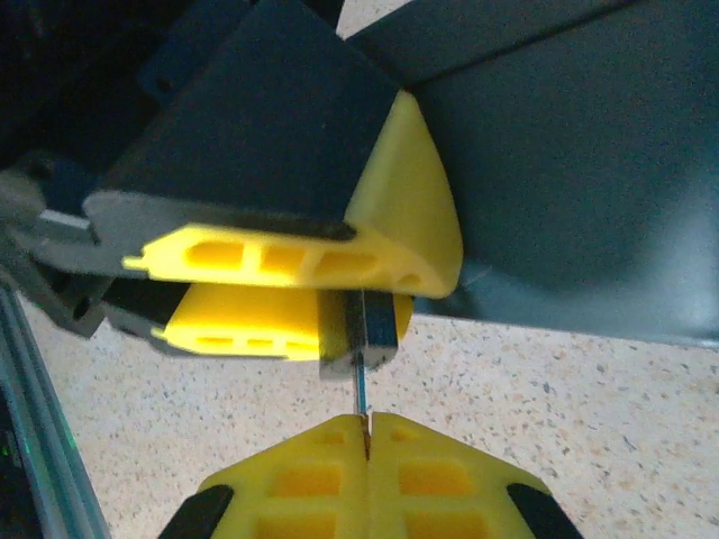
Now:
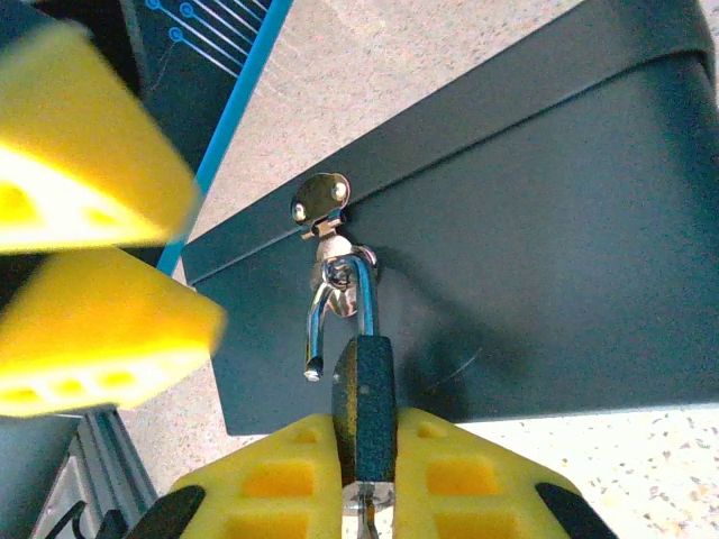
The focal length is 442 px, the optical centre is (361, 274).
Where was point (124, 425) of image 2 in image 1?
[20, 302]
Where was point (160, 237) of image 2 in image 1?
moved
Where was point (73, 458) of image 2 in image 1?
out of view
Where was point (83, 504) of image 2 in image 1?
out of view
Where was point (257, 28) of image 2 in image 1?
out of view
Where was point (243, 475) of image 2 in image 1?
on the gripper
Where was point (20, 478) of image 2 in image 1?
out of view
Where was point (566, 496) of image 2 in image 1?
on the gripper
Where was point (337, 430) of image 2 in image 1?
on the gripper
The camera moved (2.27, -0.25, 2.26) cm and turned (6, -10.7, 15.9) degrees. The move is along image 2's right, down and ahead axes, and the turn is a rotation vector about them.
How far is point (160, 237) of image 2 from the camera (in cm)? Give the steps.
Same point in image 1: it moved, so can't triangulate
Depth: about 8.3 cm
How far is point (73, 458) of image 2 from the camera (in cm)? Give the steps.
Same point in image 1: out of view, so can't triangulate
Depth: about 59.3 cm
